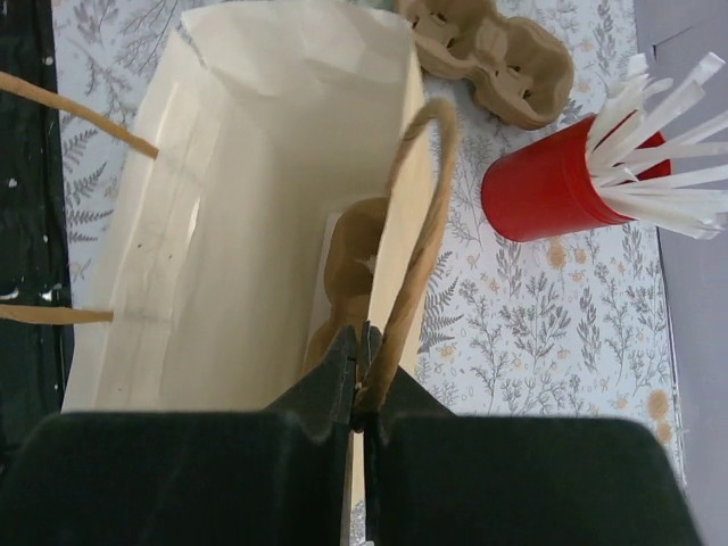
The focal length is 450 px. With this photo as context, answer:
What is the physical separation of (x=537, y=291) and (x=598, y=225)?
0.136 meters

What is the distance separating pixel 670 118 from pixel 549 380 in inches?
12.62

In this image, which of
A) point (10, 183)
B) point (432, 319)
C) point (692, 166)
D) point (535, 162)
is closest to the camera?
point (10, 183)

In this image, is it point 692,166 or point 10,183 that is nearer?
point 10,183

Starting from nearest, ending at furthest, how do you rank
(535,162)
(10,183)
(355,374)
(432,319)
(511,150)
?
(355,374) < (10,183) < (535,162) < (432,319) < (511,150)

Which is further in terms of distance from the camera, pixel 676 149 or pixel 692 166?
pixel 692 166

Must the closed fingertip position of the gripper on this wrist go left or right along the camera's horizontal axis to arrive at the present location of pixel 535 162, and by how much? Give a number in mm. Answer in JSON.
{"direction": "right", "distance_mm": 169}

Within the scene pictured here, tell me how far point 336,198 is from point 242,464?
0.359 metres

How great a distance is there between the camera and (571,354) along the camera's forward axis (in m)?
0.553

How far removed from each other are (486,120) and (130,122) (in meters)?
0.382

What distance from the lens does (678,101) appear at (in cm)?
32.2

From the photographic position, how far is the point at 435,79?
0.502 meters

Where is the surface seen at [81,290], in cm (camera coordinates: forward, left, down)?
(38.0, 24.3, 1.1)

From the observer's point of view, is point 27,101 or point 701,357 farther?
point 701,357

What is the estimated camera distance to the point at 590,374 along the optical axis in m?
0.562

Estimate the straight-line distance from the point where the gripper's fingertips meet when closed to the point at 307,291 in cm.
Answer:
25.0

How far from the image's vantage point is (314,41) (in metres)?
0.207

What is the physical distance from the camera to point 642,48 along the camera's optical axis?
629mm

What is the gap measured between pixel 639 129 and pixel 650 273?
326mm

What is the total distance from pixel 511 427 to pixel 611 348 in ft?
2.065

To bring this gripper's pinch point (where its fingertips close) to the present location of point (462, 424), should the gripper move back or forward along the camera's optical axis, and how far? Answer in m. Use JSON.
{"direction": "back", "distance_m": 0.116}

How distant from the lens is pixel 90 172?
1.271ft

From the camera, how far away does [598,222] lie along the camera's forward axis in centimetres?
41.1

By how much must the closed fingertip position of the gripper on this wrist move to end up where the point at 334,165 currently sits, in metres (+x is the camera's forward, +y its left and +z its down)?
(0.179, 0.020, -0.102)

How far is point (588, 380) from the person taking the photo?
0.560 meters

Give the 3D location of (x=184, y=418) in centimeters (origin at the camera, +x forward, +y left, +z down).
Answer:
(3.4, 1.4, 1.1)

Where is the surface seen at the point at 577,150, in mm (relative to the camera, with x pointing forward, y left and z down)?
(386, -185, -111)
